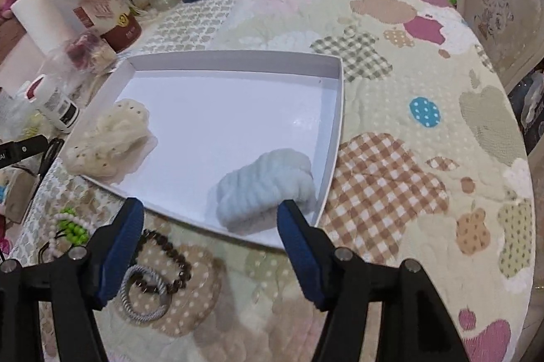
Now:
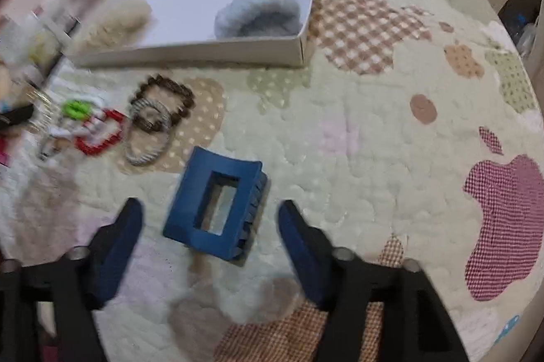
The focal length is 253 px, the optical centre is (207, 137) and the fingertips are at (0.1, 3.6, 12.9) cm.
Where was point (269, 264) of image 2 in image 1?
out of view
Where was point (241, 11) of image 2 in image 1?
[247, 207]
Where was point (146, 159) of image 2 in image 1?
[143, 319]
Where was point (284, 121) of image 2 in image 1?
[274, 315]
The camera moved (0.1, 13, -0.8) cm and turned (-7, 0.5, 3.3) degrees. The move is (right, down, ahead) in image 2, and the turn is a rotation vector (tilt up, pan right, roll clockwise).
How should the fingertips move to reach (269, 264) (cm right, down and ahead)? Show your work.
Same point in image 1: out of view, so can't triangulate
Depth ≈ 14.4 cm
Right of the camera ≈ 4.0 cm
Down from the camera ≈ 8.1 cm
From the fingertips = (right, down, depth) - fingertips = (4.0, 8.1, 14.4) - (0.1, 3.6, 12.9) = (3.9, 4.5, 1.5) cm
Is that point where the fingertips would close? no
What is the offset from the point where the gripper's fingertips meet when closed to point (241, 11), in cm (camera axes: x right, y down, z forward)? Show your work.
Same point in image 1: (247, 207)
Lens distortion: too large to triangulate
Depth ≈ 19.0 cm
Right of the camera ≈ 2.8 cm
Down from the camera ≈ -10.5 cm
From the fingertips = (right, down, depth) - fingertips = (2.8, -10.5, 19.0) - (0.1, 3.6, 12.9) = (2.7, -14.1, 6.1) cm
Is that point where the fingertips would close? no
